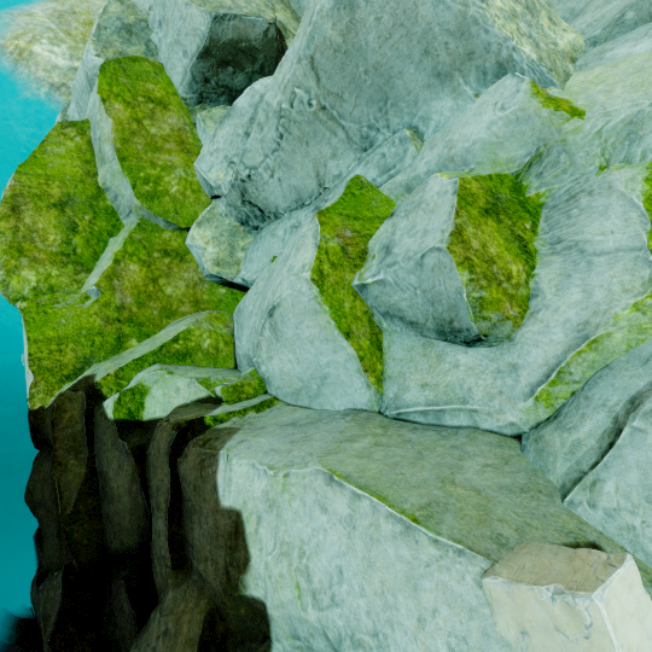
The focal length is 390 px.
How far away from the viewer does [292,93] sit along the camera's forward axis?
15.8 feet

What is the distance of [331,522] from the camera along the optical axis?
2.40 m

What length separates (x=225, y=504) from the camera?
3.10 metres

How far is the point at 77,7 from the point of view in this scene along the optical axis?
9843 mm

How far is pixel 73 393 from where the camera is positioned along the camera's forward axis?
513 cm

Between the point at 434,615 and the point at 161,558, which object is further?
the point at 161,558

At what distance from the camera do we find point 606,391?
2.47m

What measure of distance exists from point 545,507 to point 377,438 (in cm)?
121

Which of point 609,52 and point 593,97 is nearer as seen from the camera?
point 593,97

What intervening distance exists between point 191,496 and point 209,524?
1.16 ft

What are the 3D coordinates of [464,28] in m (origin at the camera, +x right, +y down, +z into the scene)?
(1.41, -3.03, 3.72)

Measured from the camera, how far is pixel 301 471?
8.77 ft

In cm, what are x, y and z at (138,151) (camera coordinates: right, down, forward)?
(-319, -298, 645)

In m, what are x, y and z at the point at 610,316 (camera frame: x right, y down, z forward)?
(1.94, -0.07, 2.60)

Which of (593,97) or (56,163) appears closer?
(593,97)

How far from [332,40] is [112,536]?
600cm

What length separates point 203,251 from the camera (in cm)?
655

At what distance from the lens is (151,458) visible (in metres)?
4.10

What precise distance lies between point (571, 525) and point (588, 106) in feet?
11.7

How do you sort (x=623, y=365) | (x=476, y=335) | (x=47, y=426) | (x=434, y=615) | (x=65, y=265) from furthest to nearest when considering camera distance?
(x=65, y=265) → (x=47, y=426) → (x=476, y=335) → (x=623, y=365) → (x=434, y=615)

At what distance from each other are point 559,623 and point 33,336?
21.4 feet

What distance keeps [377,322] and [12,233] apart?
562 centimetres

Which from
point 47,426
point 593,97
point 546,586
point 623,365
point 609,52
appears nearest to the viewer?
point 546,586
